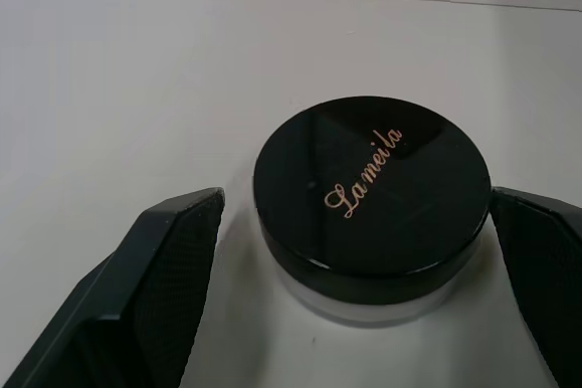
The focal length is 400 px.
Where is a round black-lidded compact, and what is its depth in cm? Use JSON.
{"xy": [374, 187], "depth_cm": 8.3}
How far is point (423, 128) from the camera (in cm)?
9.4
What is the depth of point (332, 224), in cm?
7.8
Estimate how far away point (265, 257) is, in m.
0.104
